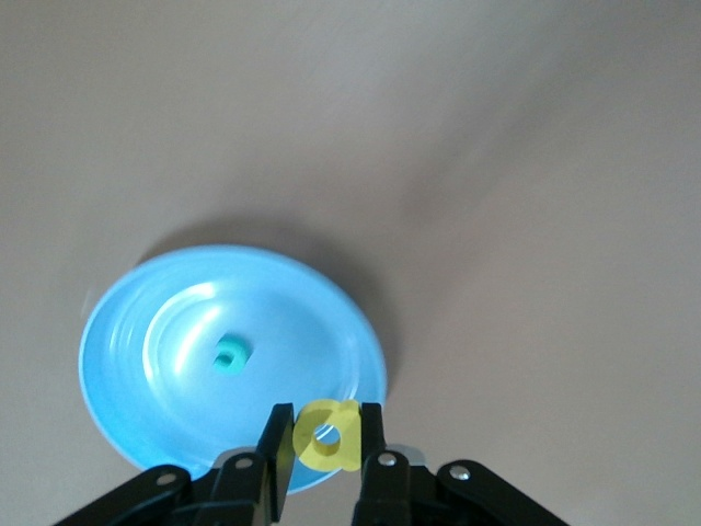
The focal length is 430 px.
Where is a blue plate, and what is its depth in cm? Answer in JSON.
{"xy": [213, 334], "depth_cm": 28.6}
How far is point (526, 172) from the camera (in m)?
0.256
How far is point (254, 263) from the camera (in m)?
0.256
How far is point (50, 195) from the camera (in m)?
0.254
